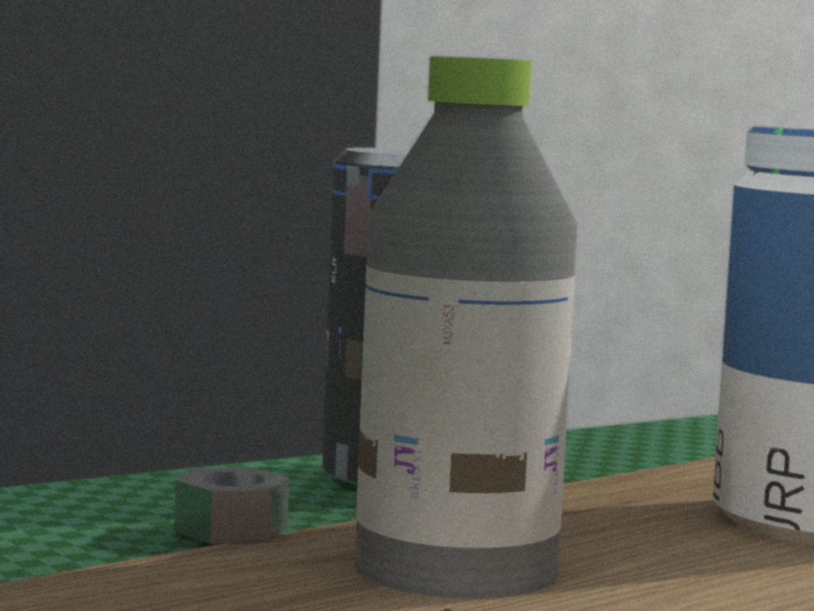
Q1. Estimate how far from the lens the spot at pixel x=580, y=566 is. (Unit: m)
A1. The spot at pixel x=580, y=566 has a depth from the camera of 0.538 meters.

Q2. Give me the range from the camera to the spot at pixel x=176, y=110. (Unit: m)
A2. The camera sees the spot at pixel x=176, y=110 at a depth of 0.989 meters.

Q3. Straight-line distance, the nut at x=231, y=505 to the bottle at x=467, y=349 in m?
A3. The estimated distance from the bottle at x=467, y=349 to the nut at x=231, y=505 is 0.103 meters.

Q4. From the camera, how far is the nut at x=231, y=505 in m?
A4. In camera coordinates, the nut at x=231, y=505 has a depth of 0.544 meters.

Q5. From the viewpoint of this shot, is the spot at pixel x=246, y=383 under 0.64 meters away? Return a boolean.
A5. false

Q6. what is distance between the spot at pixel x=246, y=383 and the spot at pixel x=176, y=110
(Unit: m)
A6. Measured in 3D, the distance from the spot at pixel x=246, y=383 to the spot at pixel x=176, y=110 is 0.169 meters.

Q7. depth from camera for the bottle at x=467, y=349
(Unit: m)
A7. The depth of the bottle at x=467, y=349 is 0.489 meters.

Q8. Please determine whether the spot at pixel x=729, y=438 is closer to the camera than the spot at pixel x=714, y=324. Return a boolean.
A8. true

